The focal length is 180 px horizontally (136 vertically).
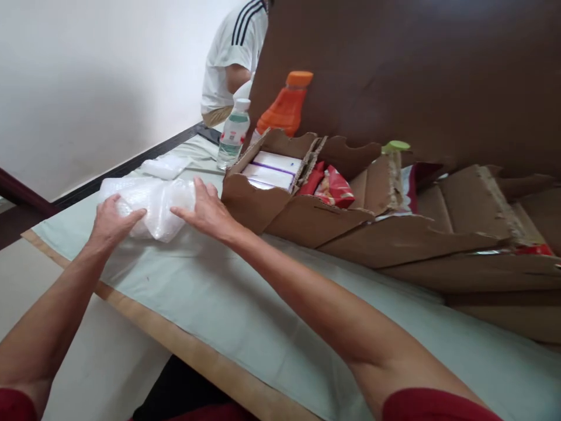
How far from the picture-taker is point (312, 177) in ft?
1.418

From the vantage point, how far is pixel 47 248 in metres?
0.223

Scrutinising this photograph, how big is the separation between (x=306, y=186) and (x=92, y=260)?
0.407 metres

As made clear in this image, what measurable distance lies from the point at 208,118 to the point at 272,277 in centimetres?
120.3

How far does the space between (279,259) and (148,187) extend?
310mm

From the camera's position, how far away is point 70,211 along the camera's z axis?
285 millimetres

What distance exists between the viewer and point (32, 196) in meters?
0.499

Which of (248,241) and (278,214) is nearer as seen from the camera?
(248,241)

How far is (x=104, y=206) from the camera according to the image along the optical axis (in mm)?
237

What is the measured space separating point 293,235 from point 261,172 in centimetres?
18.5

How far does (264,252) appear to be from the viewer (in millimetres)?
240

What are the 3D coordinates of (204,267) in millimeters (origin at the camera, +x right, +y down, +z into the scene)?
(-133, 143, 326)

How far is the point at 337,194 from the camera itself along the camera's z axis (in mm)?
447

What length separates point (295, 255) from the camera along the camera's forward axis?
0.414 metres

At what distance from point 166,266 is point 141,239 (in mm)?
93

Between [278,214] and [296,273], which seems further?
[278,214]

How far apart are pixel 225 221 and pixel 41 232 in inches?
16.85

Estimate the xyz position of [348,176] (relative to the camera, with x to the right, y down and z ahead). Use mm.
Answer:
(132, -94, 490)

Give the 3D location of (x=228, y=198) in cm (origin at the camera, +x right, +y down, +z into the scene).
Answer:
(-8.8, -2.9, 33.0)

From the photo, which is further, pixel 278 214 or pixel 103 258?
pixel 278 214

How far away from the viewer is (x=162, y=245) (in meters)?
0.318
